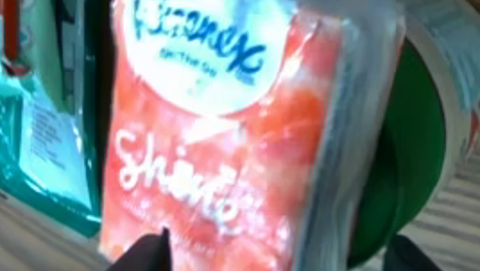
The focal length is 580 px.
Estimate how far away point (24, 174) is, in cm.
34.3
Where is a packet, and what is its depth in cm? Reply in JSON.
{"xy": [258, 49], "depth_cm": 9.9}
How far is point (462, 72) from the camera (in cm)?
15.0
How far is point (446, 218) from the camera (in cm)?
20.4
